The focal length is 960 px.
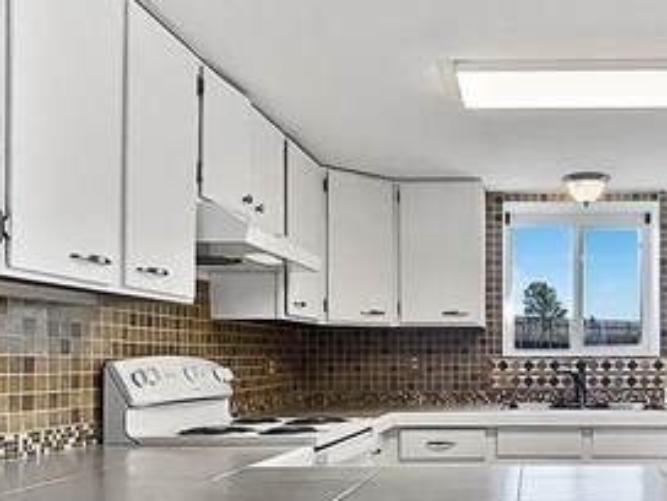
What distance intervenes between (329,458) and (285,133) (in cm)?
145

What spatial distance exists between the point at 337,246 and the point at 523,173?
990 millimetres

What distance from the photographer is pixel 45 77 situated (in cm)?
207

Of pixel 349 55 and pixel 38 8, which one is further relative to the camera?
pixel 349 55

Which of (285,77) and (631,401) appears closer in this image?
(285,77)

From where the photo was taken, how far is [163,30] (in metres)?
2.72

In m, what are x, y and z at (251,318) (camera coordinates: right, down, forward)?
(-0.32, 0.27, 3.90)

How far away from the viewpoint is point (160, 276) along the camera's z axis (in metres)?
2.63

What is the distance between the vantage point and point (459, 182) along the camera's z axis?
4961mm

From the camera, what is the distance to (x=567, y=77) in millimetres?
3037

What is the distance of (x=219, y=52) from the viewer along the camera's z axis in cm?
300

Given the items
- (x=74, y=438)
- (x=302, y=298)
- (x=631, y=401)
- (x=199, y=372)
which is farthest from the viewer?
(x=631, y=401)

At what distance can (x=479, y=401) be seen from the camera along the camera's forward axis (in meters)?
5.19

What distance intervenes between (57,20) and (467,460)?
3.00 metres

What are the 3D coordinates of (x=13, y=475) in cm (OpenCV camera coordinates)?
(-69, 50, 219)

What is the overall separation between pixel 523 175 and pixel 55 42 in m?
3.07

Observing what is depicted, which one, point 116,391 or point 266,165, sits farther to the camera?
point 266,165

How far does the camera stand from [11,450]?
250 centimetres

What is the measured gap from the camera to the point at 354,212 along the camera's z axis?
15.8ft

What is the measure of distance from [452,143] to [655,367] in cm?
194

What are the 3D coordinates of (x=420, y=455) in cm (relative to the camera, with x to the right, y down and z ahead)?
(41, 97, 448)

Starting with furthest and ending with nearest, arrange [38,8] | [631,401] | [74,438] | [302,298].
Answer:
1. [631,401]
2. [302,298]
3. [74,438]
4. [38,8]

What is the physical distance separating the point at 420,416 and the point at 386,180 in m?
1.25
